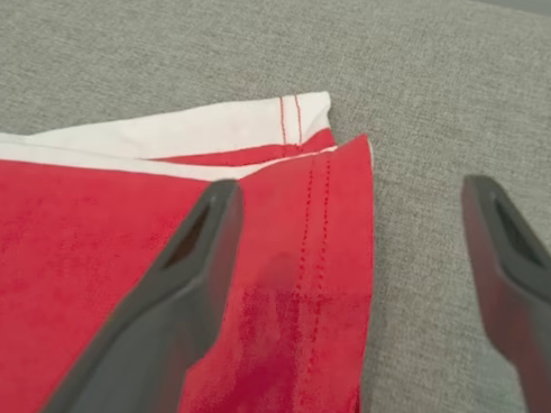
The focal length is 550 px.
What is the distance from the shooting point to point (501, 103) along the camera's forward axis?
0.197m

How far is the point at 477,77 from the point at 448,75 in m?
0.011

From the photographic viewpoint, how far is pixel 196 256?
3.52 inches

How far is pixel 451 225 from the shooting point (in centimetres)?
17.4

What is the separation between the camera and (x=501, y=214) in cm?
9.4

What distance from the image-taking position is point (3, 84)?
22.0 cm

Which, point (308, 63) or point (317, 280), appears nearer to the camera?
point (317, 280)

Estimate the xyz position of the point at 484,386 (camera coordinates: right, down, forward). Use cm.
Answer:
(5.7, 4.9, 15.2)

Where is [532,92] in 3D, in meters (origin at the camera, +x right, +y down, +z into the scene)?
(0.097, -0.043, 0.199)

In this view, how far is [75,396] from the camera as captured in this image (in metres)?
0.069

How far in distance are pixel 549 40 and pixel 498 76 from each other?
0.033m

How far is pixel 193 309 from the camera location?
0.085 metres

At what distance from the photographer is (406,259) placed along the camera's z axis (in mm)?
170

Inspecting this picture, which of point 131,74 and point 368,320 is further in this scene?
point 131,74

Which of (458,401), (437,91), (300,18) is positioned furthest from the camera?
(300,18)

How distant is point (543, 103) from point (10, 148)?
0.626 ft

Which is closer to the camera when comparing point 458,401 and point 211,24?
point 458,401

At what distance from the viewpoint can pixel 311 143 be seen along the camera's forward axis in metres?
0.188

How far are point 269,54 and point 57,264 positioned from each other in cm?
10.9

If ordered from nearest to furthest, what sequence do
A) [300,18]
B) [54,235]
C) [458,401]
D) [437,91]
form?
[458,401], [54,235], [437,91], [300,18]

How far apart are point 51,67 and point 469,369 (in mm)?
187

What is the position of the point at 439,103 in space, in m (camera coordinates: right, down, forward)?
(0.061, -0.038, 0.199)

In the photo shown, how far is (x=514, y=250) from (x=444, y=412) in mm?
80
